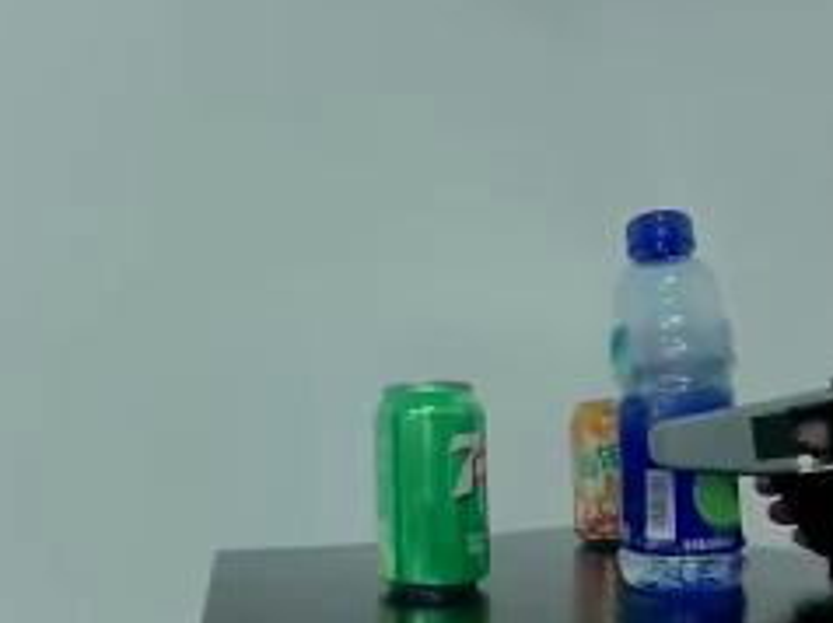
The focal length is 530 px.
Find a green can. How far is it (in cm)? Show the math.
Location: (432, 491)
Opposite edges: (376, 491), (484, 491)
Apparent size = 484 - 376 = 108 px
Real size ≈ 5.9 cm
Distance = focal length × real size / apparent size = 530 × 5.9 / 108 = 29.0 cm
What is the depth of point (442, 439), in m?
0.277
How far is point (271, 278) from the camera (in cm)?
52.2
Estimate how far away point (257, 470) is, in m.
0.488
